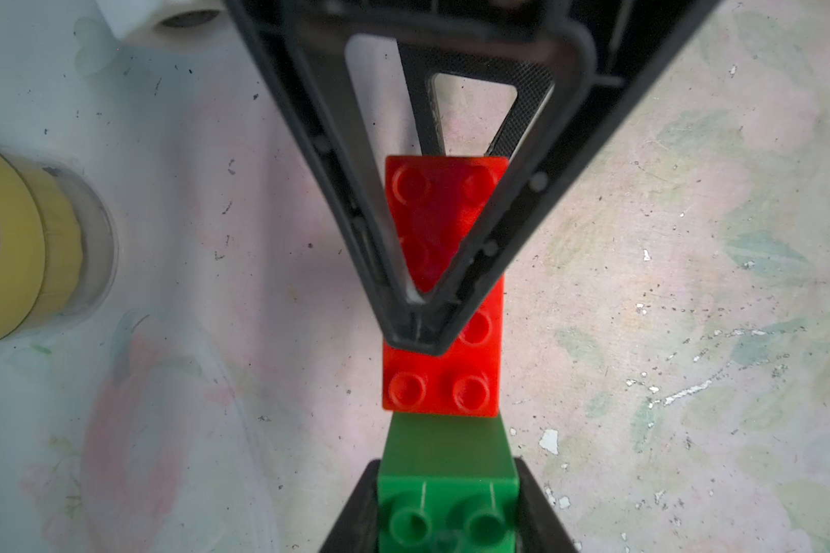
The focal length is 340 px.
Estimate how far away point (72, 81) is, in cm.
22.6
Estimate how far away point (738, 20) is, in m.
0.205
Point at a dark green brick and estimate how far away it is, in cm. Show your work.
Position in the image: (448, 475)
Endpoints: (377, 482), (518, 482)
Size in pixels = 518 − 377 = 141 px
True size ≈ 3.1 cm
Depth = focal length × true size / size in pixels = 340 × 3.1 / 141 = 7.5 cm
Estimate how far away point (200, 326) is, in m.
0.235
